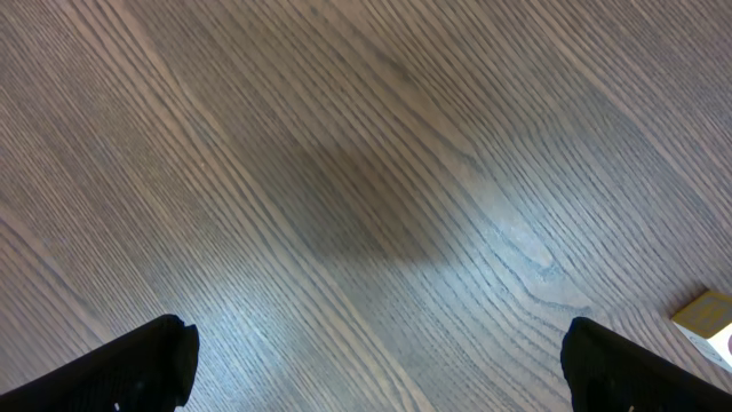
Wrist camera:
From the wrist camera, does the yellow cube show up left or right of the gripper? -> right
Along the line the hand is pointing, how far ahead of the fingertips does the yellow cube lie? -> 90 mm
